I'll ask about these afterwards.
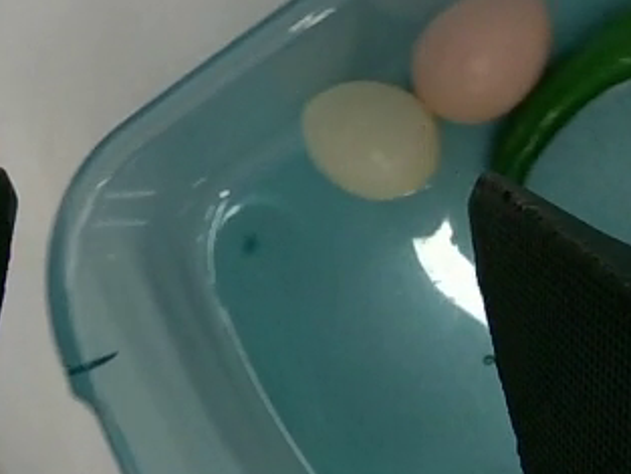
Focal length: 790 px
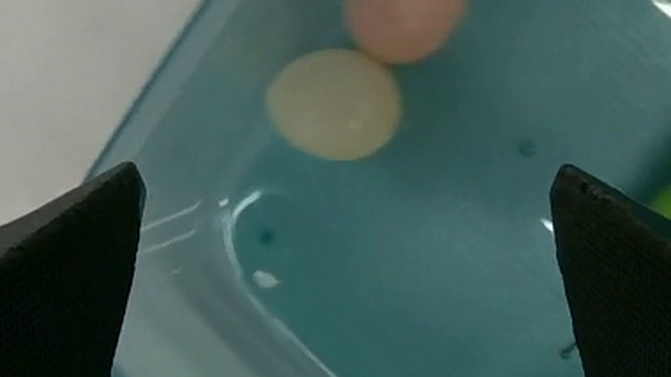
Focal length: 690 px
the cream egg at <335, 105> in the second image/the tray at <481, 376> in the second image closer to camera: The cream egg.
